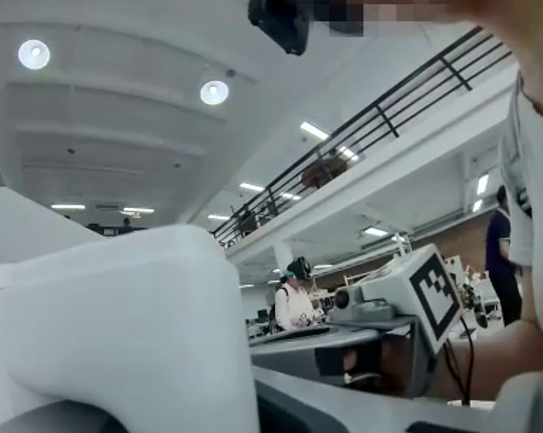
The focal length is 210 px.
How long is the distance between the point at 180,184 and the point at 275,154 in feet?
10.630

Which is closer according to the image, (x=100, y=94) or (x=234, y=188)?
(x=100, y=94)

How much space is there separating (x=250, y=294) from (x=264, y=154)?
4.943 meters

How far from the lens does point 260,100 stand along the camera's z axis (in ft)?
17.454

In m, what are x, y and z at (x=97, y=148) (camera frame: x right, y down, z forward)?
(-4.445, -2.074, 4.603)

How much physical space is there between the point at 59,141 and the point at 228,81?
4457 mm

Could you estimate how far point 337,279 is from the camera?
759.4 cm

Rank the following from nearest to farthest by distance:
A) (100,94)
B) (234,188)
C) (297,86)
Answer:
(100,94) → (297,86) → (234,188)

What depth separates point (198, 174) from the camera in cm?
680.8

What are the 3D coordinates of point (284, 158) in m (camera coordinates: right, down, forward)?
(0.436, -1.865, 7.184)

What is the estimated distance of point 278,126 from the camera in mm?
6140

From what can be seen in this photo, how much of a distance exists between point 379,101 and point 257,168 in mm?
4589

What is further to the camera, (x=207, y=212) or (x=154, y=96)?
(x=207, y=212)

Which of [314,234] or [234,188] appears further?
[234,188]

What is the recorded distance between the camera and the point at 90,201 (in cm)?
578.2

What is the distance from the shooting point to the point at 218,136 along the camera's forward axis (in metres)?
5.910

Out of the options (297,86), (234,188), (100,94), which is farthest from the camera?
(234,188)

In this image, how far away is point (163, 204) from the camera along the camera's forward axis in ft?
24.043

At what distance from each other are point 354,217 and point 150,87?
4.967 meters

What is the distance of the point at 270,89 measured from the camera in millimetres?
5105

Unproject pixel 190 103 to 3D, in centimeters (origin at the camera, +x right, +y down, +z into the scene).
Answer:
(-179.1, -279.7, 480.6)

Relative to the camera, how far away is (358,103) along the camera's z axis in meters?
5.835

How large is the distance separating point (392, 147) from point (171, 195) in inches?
261.27
